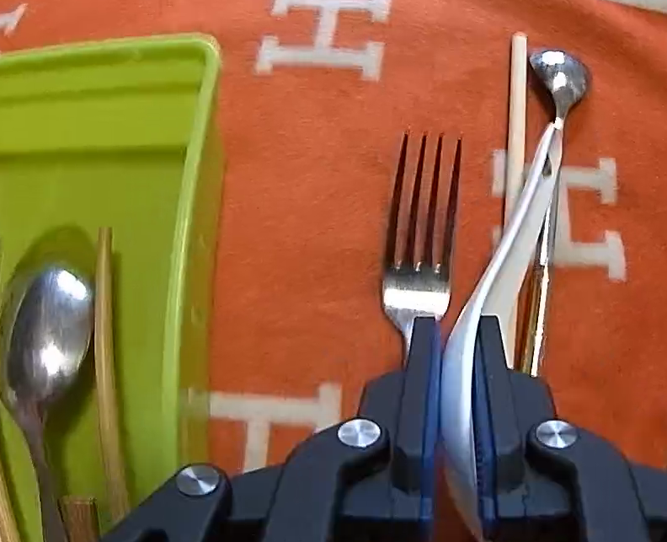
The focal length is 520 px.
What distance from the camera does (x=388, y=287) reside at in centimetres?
15.3

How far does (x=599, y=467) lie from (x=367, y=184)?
0.116 metres

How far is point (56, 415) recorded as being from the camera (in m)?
0.142

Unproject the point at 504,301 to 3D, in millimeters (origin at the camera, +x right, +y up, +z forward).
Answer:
(44, -8, 130)

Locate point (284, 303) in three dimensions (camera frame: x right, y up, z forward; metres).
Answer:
(-0.015, -0.010, 0.154)

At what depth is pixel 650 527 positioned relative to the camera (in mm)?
61

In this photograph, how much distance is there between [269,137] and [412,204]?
2.09 inches

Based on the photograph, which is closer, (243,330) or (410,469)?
(410,469)

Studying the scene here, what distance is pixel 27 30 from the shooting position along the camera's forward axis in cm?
19.1

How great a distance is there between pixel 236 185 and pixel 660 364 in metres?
0.150

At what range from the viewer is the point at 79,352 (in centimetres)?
13.6

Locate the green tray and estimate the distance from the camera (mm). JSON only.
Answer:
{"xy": [204, 155], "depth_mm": 124}

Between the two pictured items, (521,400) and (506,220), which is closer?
(521,400)

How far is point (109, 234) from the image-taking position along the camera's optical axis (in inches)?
5.85

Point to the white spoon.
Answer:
(490, 306)

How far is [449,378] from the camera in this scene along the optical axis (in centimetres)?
10.9

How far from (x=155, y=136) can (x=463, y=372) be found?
12.0 centimetres

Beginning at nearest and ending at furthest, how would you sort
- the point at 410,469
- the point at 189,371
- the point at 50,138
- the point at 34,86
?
the point at 410,469
the point at 189,371
the point at 34,86
the point at 50,138

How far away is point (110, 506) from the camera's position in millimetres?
130
